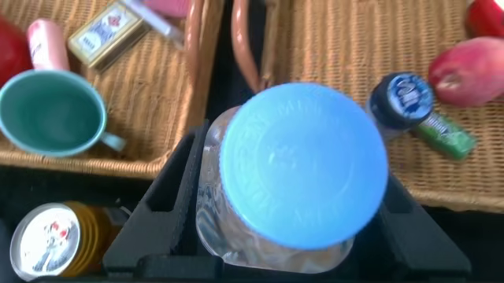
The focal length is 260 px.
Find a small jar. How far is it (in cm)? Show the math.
Location: (399, 104)
Opposite edges: (384, 77), (415, 126)
Span in pixels = √((415 - 384)² + (126 - 77)²) = 58 px
Physical span ≈ 5.0 cm
Distance = focal length × physical span / span in pixels = 260 × 5.0 / 58 = 22.4 cm
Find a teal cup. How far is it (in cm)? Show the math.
Location: (53, 112)
Opposite edges: (62, 71), (62, 156)
Span in pixels = 156 - 71 = 85 px
Physical span ≈ 8.0 cm
Distance = focal length × physical span / span in pixels = 260 × 8.0 / 85 = 24.5 cm
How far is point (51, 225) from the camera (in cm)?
21.6
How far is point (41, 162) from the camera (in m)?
0.263
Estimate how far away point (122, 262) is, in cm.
6.4
